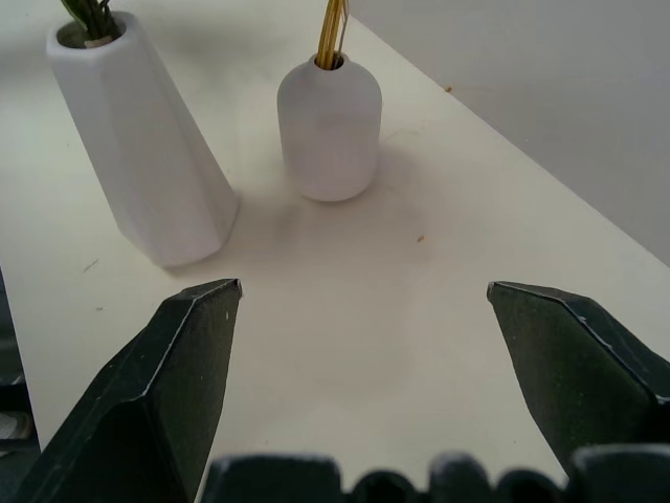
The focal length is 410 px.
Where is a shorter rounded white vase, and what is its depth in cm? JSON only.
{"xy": [329, 110], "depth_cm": 24.7}
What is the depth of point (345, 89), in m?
0.245
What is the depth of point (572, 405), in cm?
7.1
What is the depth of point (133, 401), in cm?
5.7
